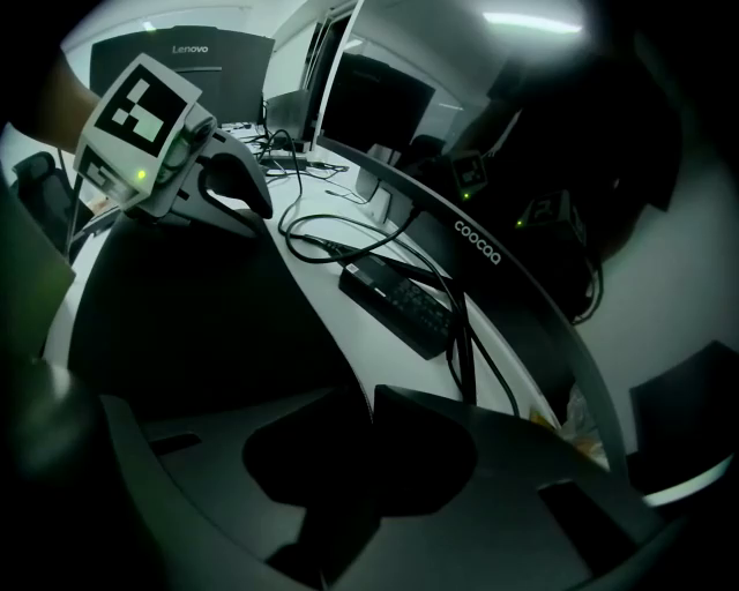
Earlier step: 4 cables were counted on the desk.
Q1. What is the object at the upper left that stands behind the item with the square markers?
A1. It is a dark computer monitor.

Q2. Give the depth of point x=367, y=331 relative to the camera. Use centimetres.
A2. 17.1 centimetres

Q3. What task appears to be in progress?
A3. Operating grippers at a computer desk.

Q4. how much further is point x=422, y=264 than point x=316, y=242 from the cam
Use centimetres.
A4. 4.0 centimetres

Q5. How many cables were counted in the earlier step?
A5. 4 cables.

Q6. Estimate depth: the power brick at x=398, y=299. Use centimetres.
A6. 16.6 centimetres

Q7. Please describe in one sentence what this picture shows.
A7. A wide-angle view from a gripper shows a white desk with monitors, cables and a black power adapter, along with a second device bearing black-and-white square markers.

